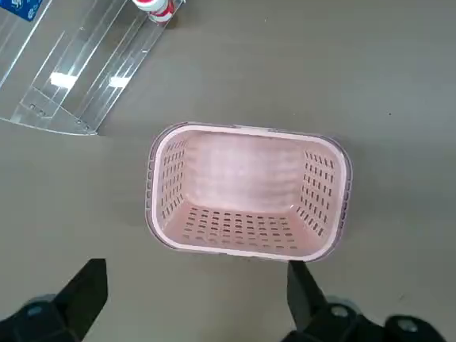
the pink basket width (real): 19.7 cm
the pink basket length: 29.7 cm
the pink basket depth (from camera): 63.2 cm
